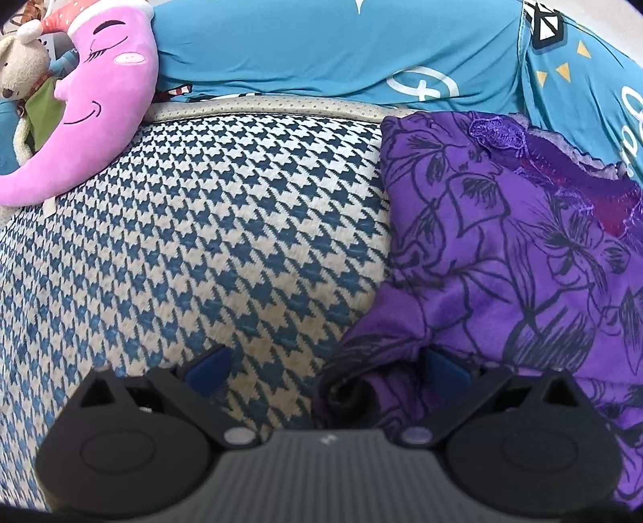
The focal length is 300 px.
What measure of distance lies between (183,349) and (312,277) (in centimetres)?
8.9

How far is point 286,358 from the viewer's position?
0.516ft

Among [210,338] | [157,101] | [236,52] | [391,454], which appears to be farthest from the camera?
[157,101]

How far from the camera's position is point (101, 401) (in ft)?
0.23

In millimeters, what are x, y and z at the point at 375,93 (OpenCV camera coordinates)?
(51, -198, 277)

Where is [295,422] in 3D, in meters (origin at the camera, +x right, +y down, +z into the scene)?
(-0.017, 0.073, 0.138)

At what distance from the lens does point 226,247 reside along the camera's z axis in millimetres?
193

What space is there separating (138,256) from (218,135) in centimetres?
15.1

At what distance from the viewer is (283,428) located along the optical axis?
13.6cm

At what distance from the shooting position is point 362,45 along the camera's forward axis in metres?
0.25

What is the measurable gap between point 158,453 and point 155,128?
1.263ft

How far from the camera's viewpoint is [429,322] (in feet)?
0.40

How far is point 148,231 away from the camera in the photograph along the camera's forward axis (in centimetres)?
21.1

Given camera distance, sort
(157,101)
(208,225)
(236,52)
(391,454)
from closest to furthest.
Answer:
(391,454), (208,225), (236,52), (157,101)

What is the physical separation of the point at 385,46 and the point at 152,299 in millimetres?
317

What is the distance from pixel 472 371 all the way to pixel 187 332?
151 millimetres

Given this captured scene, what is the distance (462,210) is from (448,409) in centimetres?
11.1

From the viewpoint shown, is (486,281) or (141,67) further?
(141,67)

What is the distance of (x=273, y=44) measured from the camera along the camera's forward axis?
0.27 meters

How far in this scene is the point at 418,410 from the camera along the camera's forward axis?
0.12 m

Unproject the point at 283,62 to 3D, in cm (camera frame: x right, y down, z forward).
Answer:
(-5.1, -24.9, 28.0)

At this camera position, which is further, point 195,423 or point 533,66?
point 533,66

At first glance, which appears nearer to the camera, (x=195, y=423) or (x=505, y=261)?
(x=195, y=423)
